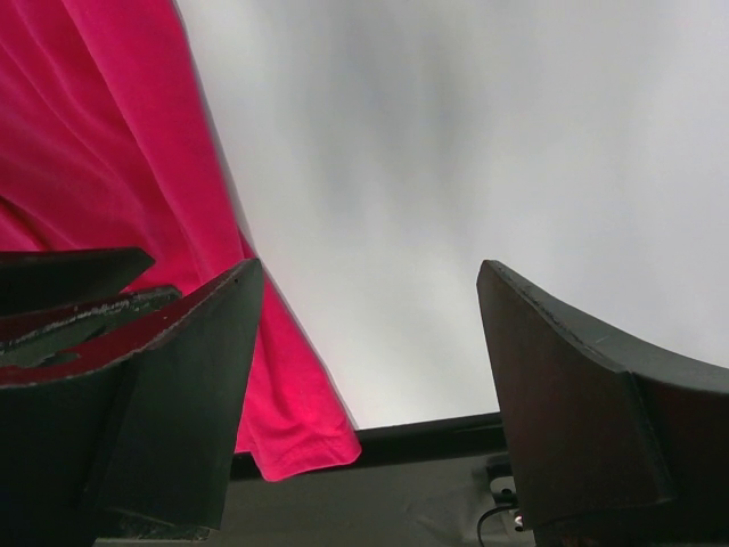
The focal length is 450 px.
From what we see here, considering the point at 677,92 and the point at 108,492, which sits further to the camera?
the point at 677,92

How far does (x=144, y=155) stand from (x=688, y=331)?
290 millimetres

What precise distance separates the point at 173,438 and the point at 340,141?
0.169 metres

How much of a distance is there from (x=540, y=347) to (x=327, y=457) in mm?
217

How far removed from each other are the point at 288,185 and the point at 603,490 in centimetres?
19.8

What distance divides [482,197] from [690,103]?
9.4 centimetres

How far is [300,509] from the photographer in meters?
0.308

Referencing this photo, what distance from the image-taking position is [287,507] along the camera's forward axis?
0.310m

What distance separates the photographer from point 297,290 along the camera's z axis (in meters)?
0.257

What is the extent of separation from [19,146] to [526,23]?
10.33 inches

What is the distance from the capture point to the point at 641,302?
0.223 metres

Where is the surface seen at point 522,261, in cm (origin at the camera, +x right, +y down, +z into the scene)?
(8.0, -0.4, 22.8)

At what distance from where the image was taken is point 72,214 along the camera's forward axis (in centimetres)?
25.6

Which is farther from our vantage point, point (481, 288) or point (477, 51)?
point (477, 51)

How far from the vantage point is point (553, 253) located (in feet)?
0.734

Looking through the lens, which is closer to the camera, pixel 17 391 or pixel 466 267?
pixel 17 391

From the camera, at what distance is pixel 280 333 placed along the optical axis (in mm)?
259

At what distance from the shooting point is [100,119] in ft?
0.760

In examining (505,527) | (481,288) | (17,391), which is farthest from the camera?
(505,527)

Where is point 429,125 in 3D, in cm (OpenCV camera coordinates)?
(3.1, -6.8, 21.5)

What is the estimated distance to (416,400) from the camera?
26.4 centimetres

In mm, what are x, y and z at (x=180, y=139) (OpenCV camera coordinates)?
(-91, -64, 227)

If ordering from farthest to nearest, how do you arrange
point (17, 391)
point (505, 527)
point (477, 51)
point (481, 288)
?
point (505, 527)
point (477, 51)
point (481, 288)
point (17, 391)
